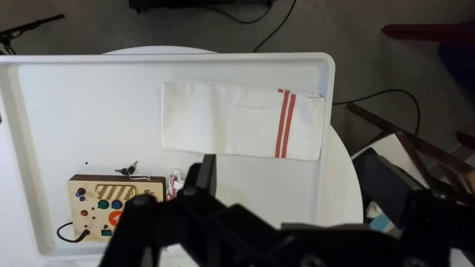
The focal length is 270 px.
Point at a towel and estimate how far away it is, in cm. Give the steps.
Pixel: (237, 121)
Opposite edges: (161, 114), (322, 125)
Size in the image = sqrt((322 - 161)^2 + (125 - 114)^2) = 161 px
Physical size: about 33.2 cm
Distance from the camera = focal length * physical size / size in the image = 270 * 33.2 / 161 = 55.7 cm
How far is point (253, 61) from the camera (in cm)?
53.3
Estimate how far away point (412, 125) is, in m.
1.388
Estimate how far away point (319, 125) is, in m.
0.555
